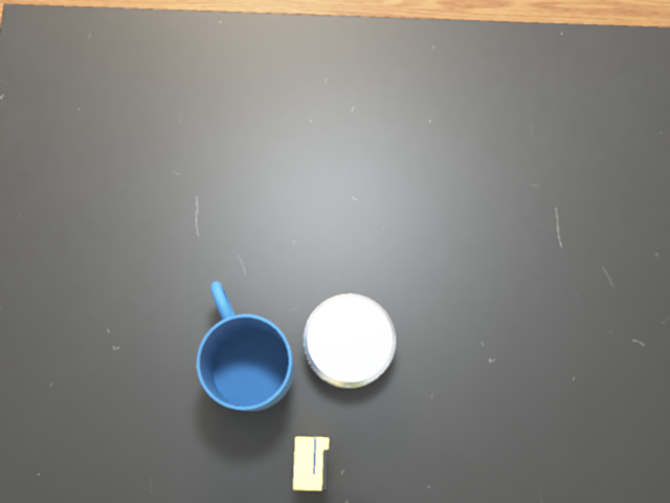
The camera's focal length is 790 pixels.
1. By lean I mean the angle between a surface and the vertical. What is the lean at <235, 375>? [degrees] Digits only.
90
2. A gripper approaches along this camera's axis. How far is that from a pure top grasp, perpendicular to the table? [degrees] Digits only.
13
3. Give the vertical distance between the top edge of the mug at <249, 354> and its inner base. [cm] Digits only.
7.7
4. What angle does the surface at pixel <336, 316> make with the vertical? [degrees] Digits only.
90
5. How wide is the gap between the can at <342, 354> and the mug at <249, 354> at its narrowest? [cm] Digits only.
1.2
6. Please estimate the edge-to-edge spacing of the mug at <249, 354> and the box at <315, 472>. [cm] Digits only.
3.7
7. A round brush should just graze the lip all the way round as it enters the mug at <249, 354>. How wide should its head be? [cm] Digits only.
7.6
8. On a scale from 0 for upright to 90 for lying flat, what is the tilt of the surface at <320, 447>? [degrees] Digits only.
90
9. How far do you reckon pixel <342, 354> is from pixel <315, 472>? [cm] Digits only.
11.3
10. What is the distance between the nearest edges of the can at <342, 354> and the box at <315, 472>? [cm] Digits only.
4.8
